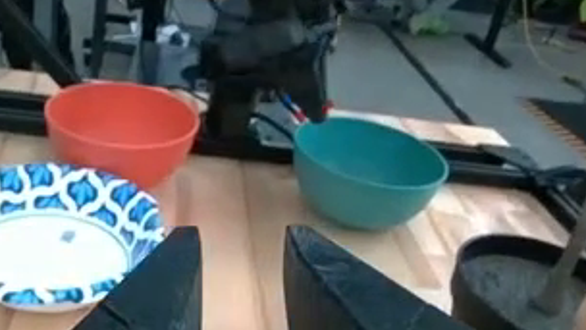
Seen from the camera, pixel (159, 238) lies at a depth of 19.3in.
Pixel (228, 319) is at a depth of 18.8in.
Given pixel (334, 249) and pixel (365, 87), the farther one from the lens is pixel (365, 87).
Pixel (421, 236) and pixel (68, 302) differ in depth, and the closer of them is pixel (68, 302).
